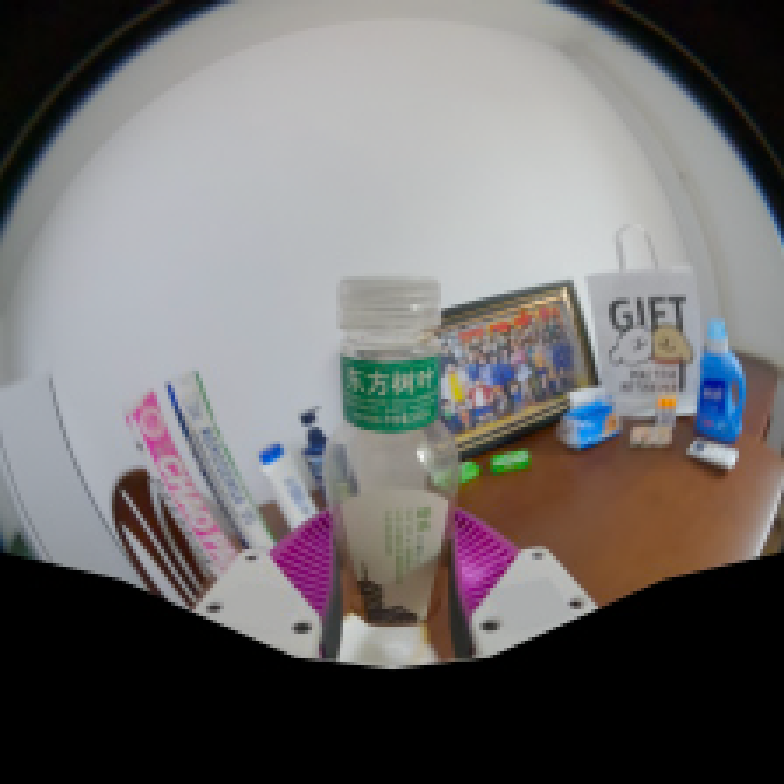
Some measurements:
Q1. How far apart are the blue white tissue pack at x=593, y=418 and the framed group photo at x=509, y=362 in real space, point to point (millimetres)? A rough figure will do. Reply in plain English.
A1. The vector from the blue white tissue pack at x=593, y=418 to the framed group photo at x=509, y=362 has a length of 247 mm.

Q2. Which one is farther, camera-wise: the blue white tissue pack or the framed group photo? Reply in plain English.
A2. Checking the blue white tissue pack against the framed group photo, the farther from the camera turns out to be the framed group photo.

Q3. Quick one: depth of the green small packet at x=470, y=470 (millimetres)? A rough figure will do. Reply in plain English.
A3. The distance from the camera to the green small packet at x=470, y=470 comes out to 614 mm.

